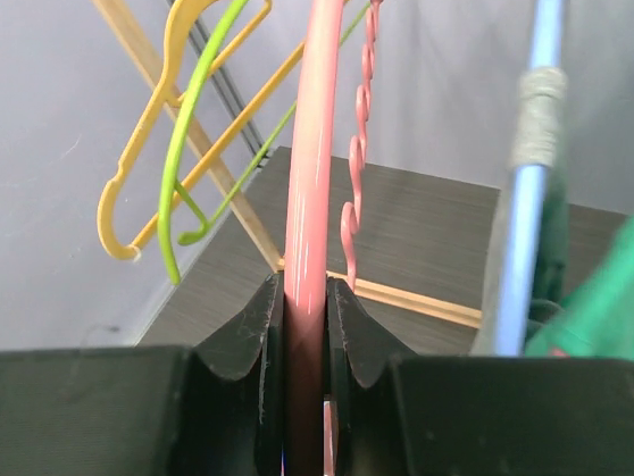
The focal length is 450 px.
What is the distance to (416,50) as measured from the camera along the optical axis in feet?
2.080

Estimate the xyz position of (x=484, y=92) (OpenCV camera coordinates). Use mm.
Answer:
(241, -209, 634)

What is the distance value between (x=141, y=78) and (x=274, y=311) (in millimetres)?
759

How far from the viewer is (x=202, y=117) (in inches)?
34.81

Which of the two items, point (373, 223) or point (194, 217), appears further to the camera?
point (194, 217)

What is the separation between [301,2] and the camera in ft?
2.183

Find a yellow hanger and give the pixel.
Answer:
(180, 33)

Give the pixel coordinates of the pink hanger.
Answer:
[314, 135]

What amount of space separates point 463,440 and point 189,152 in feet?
2.957

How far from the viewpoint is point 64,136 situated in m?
0.666

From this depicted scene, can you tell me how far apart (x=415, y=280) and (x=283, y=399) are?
63.8 cm

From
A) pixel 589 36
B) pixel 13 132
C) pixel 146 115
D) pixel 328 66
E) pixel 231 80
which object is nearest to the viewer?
pixel 328 66

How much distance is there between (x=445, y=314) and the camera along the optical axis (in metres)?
0.651

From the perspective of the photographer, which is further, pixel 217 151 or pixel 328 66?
pixel 217 151

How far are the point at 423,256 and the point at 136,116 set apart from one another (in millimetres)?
542

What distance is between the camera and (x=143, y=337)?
0.806m

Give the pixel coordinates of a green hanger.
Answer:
(181, 131)

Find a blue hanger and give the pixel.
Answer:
(522,238)

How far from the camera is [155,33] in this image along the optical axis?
747 millimetres

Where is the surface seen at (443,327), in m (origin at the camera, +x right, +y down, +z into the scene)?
(0.188, 0.133, 0.660)

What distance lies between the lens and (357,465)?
0.062 metres
